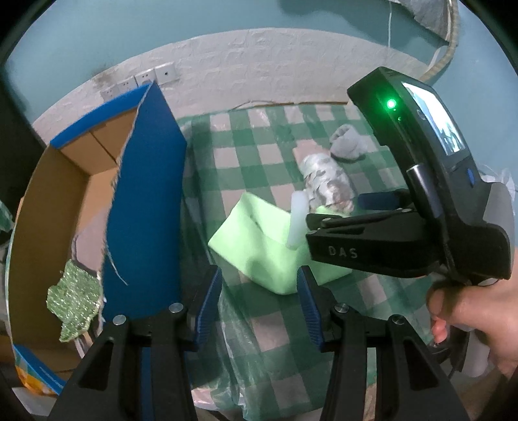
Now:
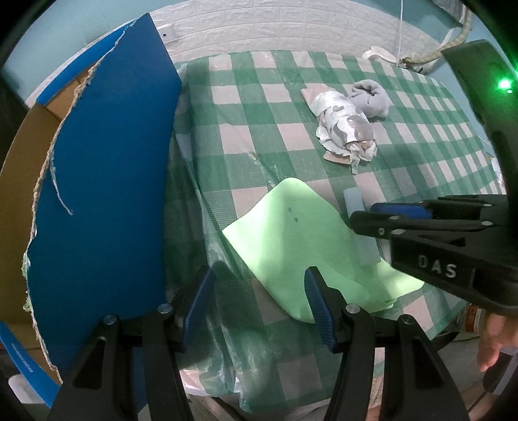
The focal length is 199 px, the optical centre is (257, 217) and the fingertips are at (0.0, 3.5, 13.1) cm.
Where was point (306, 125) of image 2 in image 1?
[295, 185]
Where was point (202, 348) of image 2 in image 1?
[212, 371]
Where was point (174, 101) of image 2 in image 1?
[181, 163]
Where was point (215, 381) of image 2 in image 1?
[223, 396]
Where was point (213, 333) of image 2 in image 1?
[222, 359]
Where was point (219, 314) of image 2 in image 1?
[226, 345]
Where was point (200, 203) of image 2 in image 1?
[209, 261]
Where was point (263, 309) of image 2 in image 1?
[260, 341]
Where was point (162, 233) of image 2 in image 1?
[179, 284]
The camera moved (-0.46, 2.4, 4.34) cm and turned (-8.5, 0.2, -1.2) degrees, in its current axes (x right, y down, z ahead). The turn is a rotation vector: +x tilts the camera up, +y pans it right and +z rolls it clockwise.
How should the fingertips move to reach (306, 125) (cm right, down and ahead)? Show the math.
Same point in image 1: (295, 185)
Lens distortion: too large to triangulate
Depth: about 19.2 cm
Right of the camera: about 5.3 cm
Down from the camera: about -9.9 cm
Offset = (right, down, depth) - fingertips = (5.3, -9.9, 19.2) - (0.0, 3.5, 13.1) = (5.3, -13.4, 6.1) cm
Between the fingers? no
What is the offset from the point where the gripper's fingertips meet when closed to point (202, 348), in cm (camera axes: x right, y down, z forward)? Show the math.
Same point in image 1: (212, 371)
Lens distortion: too large to triangulate
Depth: about 12.2 cm
Right of the camera: about -4.2 cm
Down from the camera: about 9.8 cm
Offset = (right, down, depth) - fingertips = (-4.2, 9.8, 12.2) - (0.0, 3.5, 13.1) = (-4.2, 6.3, -0.9) cm
Between the fingers? no
